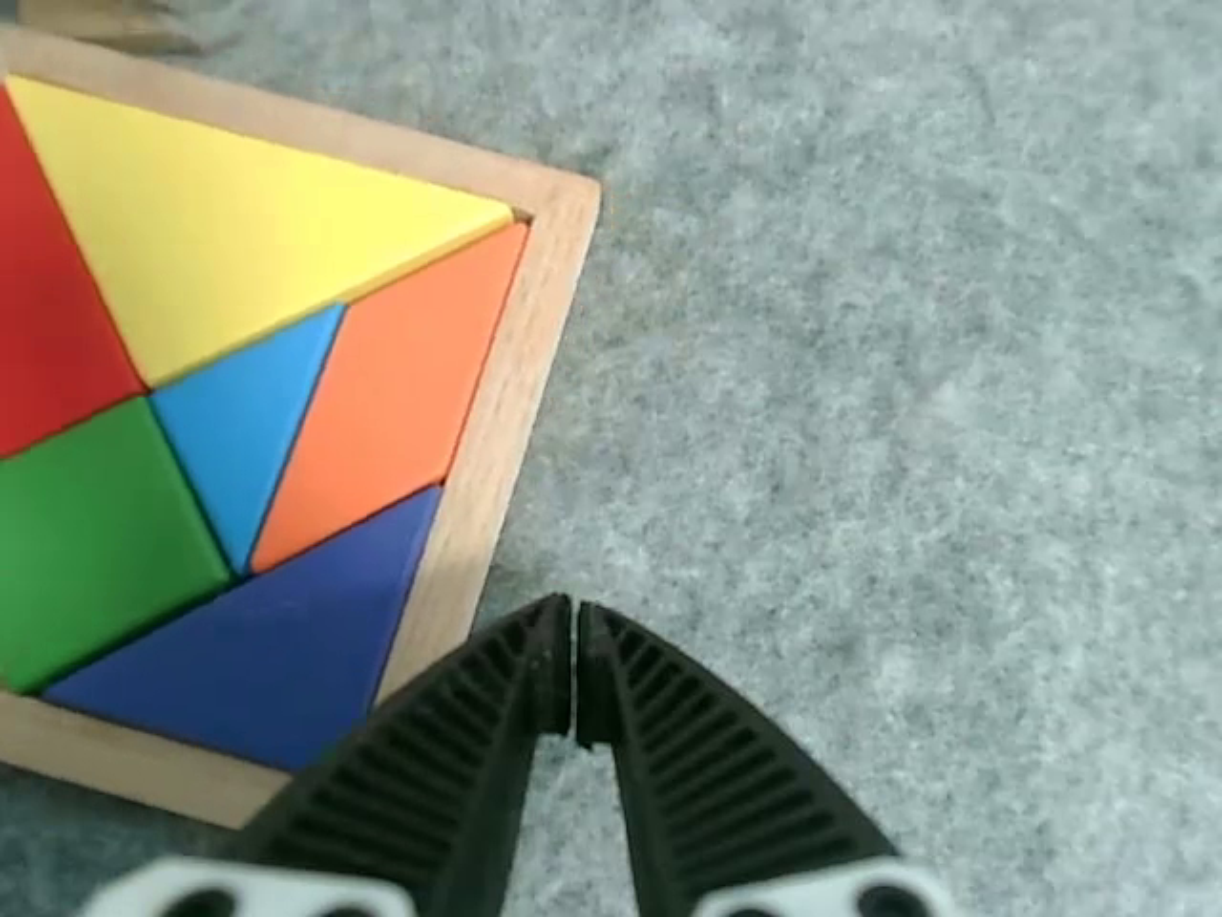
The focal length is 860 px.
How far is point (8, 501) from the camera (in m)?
0.136
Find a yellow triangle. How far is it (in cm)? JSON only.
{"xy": [214, 234], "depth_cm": 14.9}
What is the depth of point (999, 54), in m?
0.180
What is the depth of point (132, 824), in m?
0.133
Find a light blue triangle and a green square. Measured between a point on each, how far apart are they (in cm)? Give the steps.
Light blue triangle: pixel (231, 415), depth ≈ 14.2 cm
Green square: pixel (107, 549), depth ≈ 13.5 cm
Gap in the image plane ≈ 2.7 cm
Depth gap = 14.2 − 13.5 = 0.7 cm
Total distance = √(gap in the image plane² + depth gap²) = √(2.7² + 0.7²) = 2.8 cm
